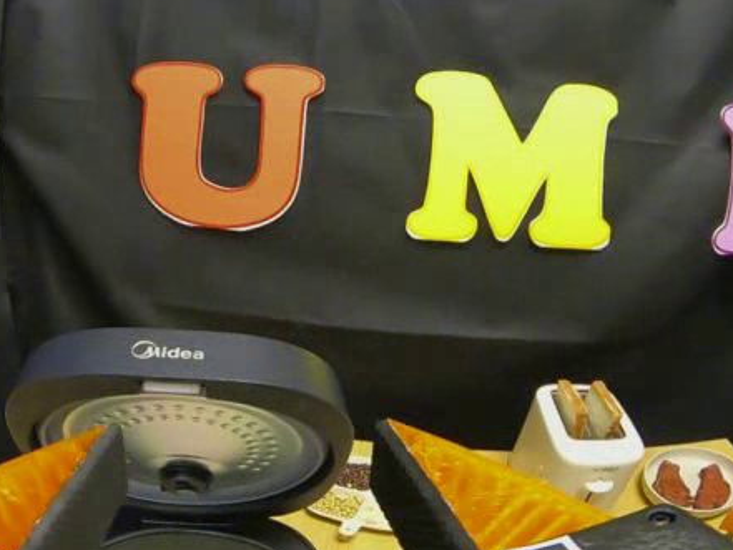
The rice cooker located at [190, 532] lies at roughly 38 cm from the camera.
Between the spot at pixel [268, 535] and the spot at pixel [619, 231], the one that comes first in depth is the spot at pixel [268, 535].
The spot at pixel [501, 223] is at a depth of 84 cm.
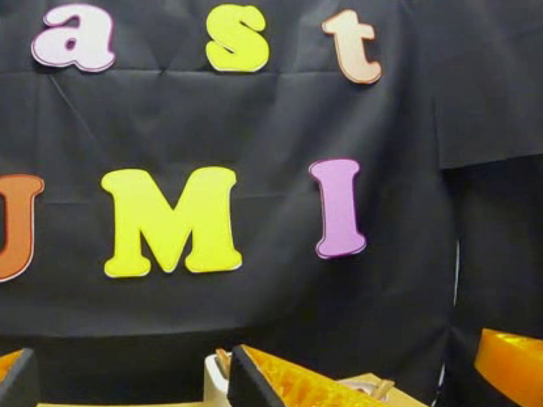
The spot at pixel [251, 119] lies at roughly 111 cm from the camera.
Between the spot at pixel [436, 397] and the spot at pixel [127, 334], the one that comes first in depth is the spot at pixel [127, 334].
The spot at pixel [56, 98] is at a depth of 92 cm.
